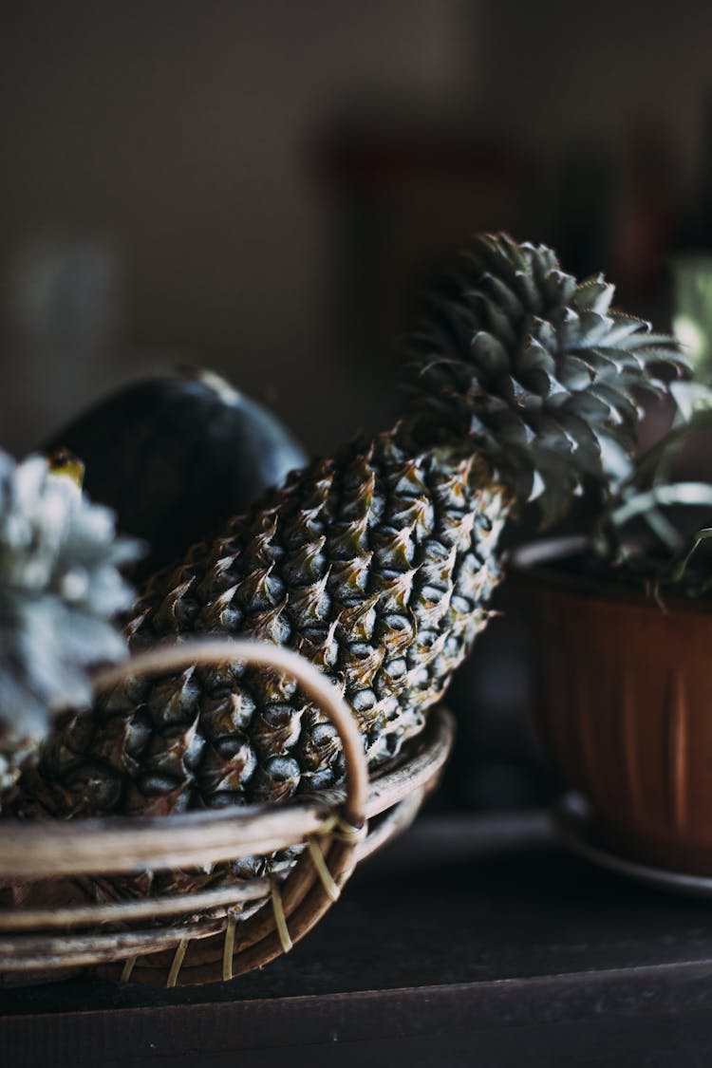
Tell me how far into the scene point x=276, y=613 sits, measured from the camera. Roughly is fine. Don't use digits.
Fifty-six centimetres.

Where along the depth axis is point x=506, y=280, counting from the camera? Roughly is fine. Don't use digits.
Sixty-two centimetres.

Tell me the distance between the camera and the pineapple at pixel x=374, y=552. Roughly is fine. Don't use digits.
Fifty-eight centimetres.

